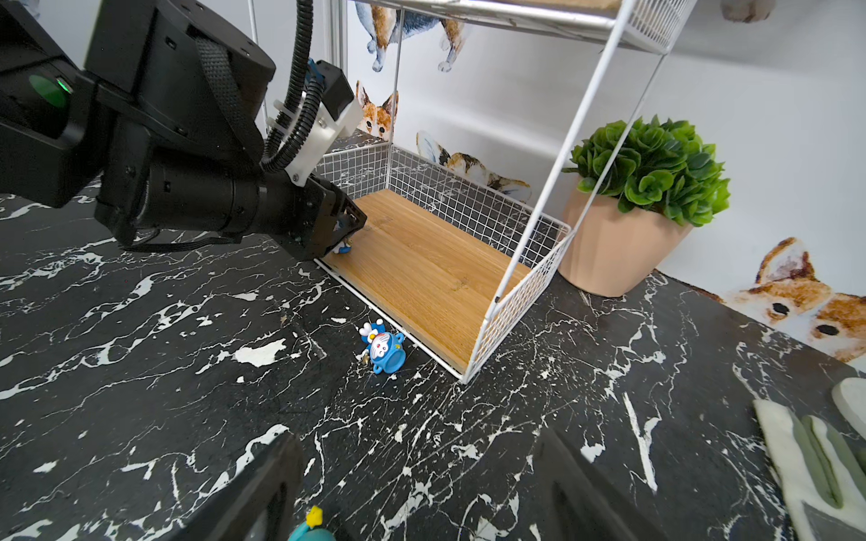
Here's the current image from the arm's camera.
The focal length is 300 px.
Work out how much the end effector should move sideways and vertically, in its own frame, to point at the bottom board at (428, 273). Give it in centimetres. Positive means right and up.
0.7, -7.4

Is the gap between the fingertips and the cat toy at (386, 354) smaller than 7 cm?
Nope

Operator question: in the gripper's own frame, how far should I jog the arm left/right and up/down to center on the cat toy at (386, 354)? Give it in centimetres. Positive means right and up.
-3.1, -8.4

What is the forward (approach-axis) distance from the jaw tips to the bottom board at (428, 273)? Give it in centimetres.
26.4

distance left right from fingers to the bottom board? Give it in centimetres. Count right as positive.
0.7

